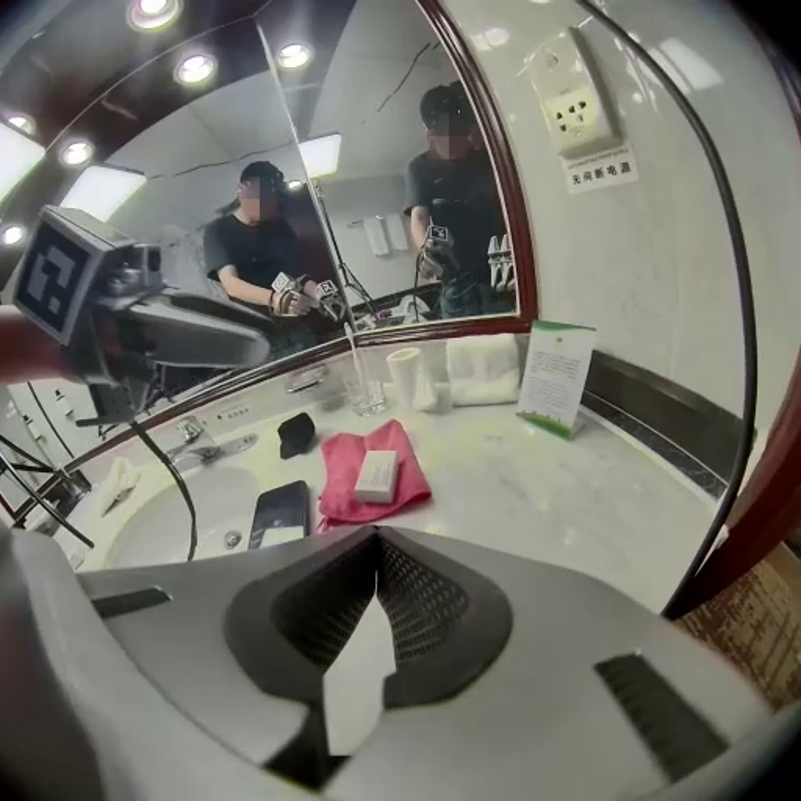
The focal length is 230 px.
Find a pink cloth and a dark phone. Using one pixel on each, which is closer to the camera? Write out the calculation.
Pink cloth: at (341, 457), depth ~ 33.9 cm
Dark phone: at (280, 513), depth ~ 28.2 cm
Comparison: 28.2 < 33.9
Closer to the camera: dark phone
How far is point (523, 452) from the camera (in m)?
0.280
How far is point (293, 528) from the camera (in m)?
0.259
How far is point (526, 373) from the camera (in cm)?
31.5
